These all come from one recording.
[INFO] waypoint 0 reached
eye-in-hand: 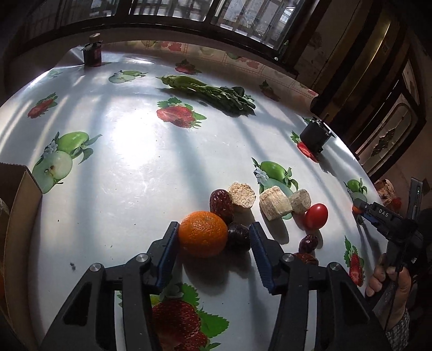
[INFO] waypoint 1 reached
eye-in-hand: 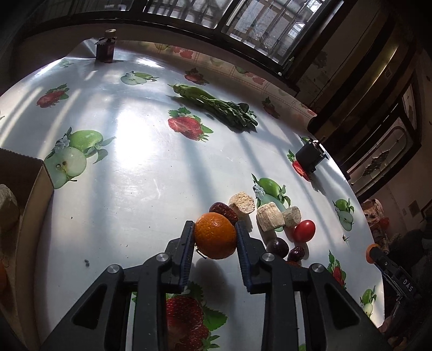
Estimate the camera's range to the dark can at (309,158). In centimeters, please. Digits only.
33.7
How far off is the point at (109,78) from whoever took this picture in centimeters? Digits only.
24.3
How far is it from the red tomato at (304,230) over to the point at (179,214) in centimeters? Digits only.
15.7
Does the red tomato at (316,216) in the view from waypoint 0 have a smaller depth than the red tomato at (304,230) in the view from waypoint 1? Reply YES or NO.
YES.
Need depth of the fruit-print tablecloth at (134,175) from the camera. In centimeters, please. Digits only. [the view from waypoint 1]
15.4
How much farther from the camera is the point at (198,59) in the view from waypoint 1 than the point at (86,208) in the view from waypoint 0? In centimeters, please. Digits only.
29.9
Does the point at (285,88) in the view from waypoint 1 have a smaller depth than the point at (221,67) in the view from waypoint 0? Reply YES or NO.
NO.
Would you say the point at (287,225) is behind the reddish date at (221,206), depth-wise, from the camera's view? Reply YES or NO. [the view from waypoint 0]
YES.
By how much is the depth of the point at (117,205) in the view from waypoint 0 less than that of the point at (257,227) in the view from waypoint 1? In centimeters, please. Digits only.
6.6
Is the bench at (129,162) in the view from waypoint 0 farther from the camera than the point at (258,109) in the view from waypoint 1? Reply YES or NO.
NO.
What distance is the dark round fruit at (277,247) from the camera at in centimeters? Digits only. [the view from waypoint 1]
15.9
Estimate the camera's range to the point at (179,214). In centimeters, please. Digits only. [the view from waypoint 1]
15.3
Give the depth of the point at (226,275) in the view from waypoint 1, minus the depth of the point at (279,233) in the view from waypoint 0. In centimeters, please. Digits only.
-2.3
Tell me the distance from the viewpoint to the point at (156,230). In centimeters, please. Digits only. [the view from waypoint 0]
12.1
